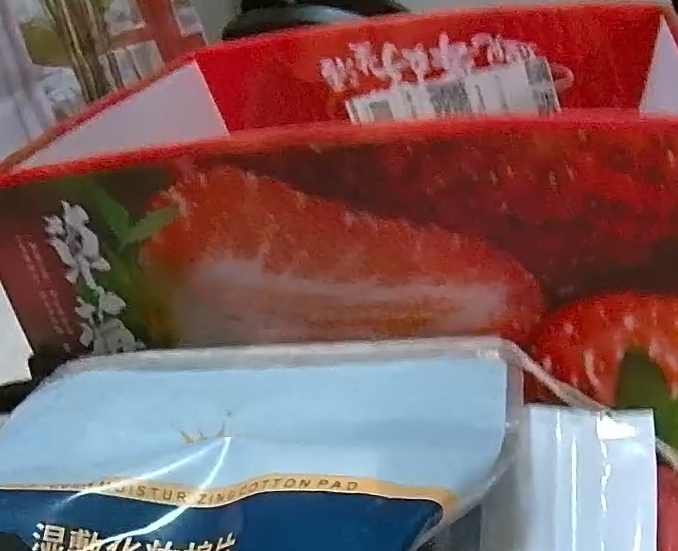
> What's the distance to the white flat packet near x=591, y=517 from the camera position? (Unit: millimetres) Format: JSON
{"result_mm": 207}
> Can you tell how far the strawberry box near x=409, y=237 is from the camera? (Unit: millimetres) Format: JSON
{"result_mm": 239}
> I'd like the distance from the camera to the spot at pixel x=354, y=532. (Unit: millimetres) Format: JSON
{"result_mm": 137}
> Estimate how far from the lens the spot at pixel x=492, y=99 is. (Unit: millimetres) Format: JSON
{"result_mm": 422}
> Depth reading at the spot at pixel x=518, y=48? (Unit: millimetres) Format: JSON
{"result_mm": 403}
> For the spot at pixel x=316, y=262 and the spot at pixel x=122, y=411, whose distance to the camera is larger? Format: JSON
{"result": "spot at pixel x=316, y=262"}
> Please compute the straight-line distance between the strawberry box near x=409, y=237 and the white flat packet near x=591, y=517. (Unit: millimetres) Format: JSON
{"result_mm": 103}
